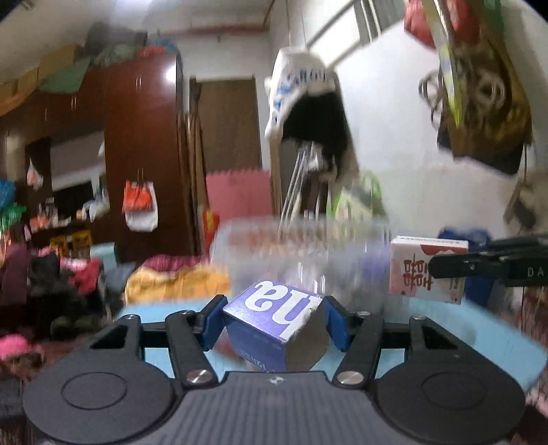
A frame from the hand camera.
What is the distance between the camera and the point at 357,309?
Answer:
Roughly 30 cm.
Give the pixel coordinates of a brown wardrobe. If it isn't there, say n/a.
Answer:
144,144
